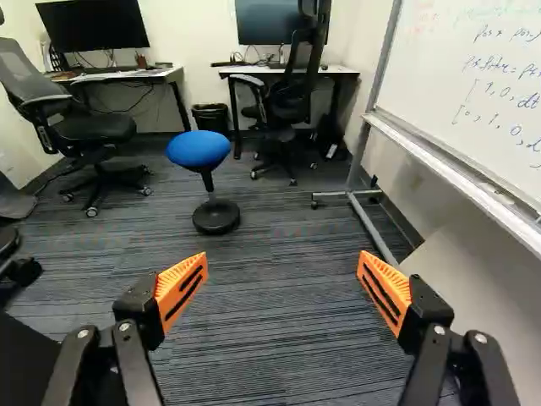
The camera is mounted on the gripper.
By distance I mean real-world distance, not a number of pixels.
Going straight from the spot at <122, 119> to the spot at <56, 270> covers 42.6 in.
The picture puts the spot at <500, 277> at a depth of 26.2 in.
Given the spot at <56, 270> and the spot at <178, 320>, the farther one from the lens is the spot at <56, 270>.
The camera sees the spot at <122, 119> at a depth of 57.6 in.
